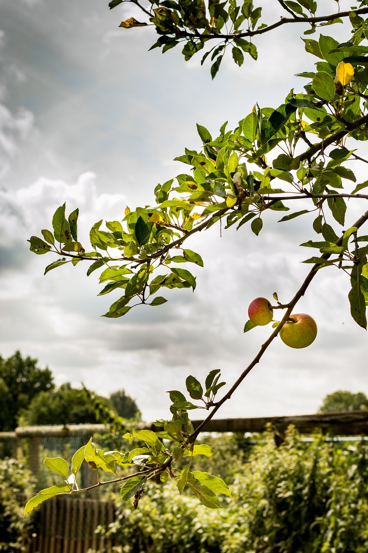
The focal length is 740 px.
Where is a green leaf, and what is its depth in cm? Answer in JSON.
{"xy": [45, 496], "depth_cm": 126.4}
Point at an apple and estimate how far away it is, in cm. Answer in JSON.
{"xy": [299, 331], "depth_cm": 133.6}
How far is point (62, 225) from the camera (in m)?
1.394
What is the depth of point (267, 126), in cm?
128.3
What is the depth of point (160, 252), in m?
1.357
